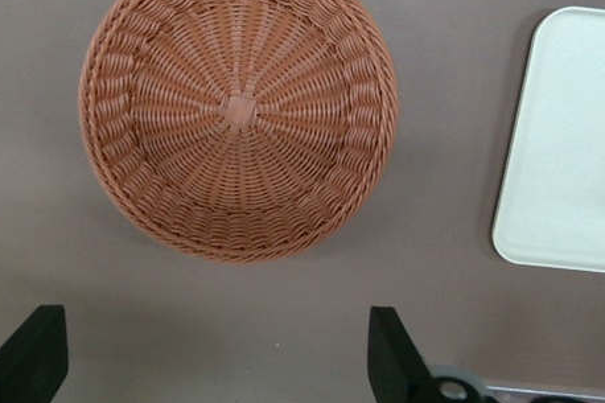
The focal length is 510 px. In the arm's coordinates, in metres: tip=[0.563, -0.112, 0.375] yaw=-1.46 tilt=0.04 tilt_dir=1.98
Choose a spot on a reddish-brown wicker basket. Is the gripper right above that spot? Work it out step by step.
Reddish-brown wicker basket: pixel (239, 86)
Going straight down, the gripper lands at: (260, 137)
Gap right in the image ≈ -0.020 m
Gap up in the image ≈ 0.052 m
Image right, in the arm's axes = (cos(yaw), sin(yaw)) = (cos(-1.46), sin(-1.46)) = (0.111, -0.994)
Image up, in the arm's axes = (-sin(yaw), cos(yaw)) = (0.994, 0.111)
Move = gap right * image right + gap up * image up = -0.020 * (0.111, -0.994) + 0.052 * (0.994, 0.111) = (0.049, 0.026) m
New position = tip + move = (0.563, -0.112) + (0.049, 0.026) = (0.612, -0.086) m
Length of the move = sqrt(0.049^2 + 0.026^2) = 0.055 m
Lined up (within 0.02 m)? 0.055 >= 0.02, so no
